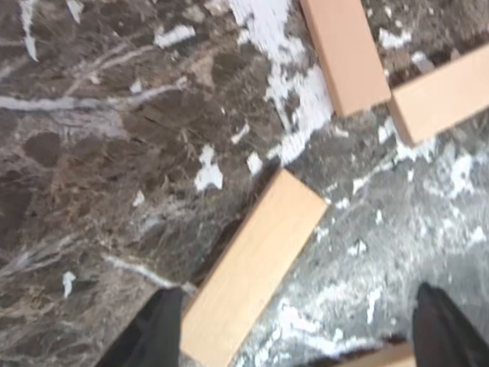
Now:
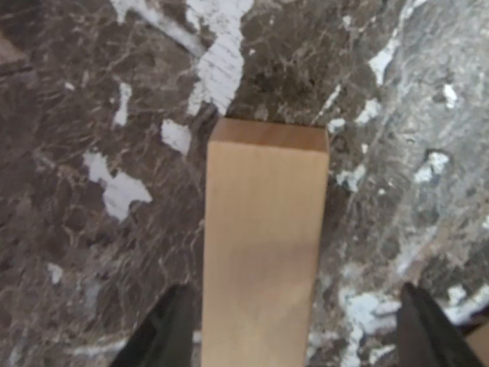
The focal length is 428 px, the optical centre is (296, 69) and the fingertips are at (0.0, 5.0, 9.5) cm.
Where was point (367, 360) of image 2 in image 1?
[272, 359]
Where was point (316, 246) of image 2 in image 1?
[291, 262]
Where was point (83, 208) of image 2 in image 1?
[183, 172]
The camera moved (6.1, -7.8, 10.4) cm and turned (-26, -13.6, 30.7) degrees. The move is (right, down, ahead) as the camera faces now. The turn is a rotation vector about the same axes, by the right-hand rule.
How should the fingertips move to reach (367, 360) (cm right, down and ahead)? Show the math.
In image 1: (272, 359)
Lens distortion: small
Without the rotation = (272, 359) rotated by (26, 13.6, -30.7) degrees = (454, 95)
Disparity in y = 95 - 360 = -265 px
Pixels from centre = 95 - 69 = 26 px
Depth = (focal length * move down - pixels from centre * move ahead) / disparity = (428 * (-7.8) - 26 * 10.4) / (-265) = (-3338.4 - 270.4) / (-265) = -3608.8 / (-265) = 13.6 cm
Right of the camera ≈ 2.3 cm
Down from the camera ≈ 8.7 cm
From the fingertips = (right, down, depth) - fingertips = (2.3, 8.7, 13.6) - (0.0, 5.0, 9.5) = (2.3, 3.7, 4.1) cm
Between the fingers? no
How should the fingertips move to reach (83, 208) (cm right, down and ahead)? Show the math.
In image 1: (183, 172)
Lens distortion: small
Without the rotation = (183, 172) rotated by (26, 13.6, -30.7) degrees = (300, -2)
Disparity in x = 300 - 83 = 217 px
Pixels from centre = 300 - 296 = 4 px
Depth = (focal length * move right - pixels from centre * move ahead) / disparity = (428 * 6.1 - 4 * 10.4) / 217 = (2610.8 - 41.6) / 217 = 2569.2 / 217 = 11.8 cm
Right of the camera ≈ -5.9 cm
Down from the camera ≈ 3.6 cm
From the fingertips = (right, down, depth) - fingertips = (-5.9, 3.6, 11.8) - (0.0, 5.0, 9.5) = (-5.9, -1.4, 2.3) cm
Between the fingers? no
